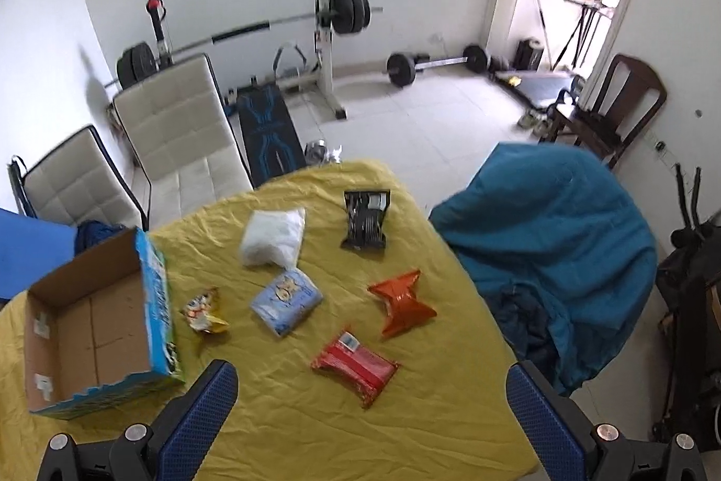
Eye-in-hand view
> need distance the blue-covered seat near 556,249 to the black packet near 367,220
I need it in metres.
0.389 m
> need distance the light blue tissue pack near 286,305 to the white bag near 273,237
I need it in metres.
0.111 m
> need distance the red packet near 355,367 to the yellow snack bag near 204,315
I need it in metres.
0.239 m
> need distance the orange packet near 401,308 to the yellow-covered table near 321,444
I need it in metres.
0.221 m
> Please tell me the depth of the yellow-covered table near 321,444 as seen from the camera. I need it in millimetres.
391 mm
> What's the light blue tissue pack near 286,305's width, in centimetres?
9.4 cm
